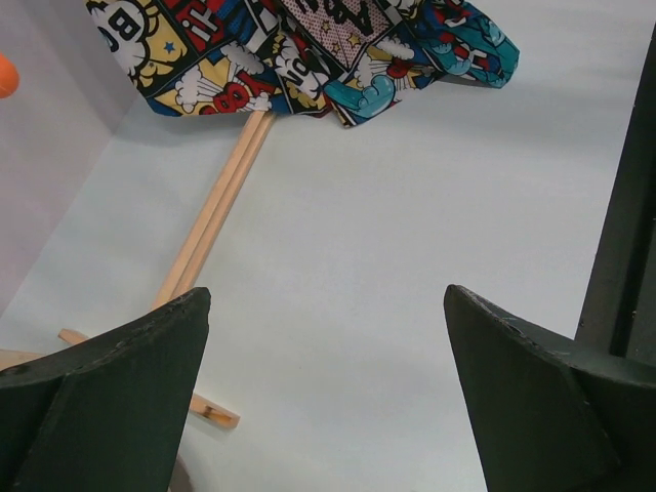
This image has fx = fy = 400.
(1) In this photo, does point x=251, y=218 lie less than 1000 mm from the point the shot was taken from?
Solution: yep
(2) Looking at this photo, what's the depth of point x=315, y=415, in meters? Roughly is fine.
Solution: I'd say 0.42 m.
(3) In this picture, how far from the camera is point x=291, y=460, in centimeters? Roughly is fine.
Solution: About 41 cm.
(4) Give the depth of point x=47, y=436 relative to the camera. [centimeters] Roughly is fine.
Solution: Depth: 6 cm.
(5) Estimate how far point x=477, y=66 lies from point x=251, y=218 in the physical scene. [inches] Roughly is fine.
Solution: Best guess: 13 in.
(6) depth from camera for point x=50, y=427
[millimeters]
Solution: 65 mm.
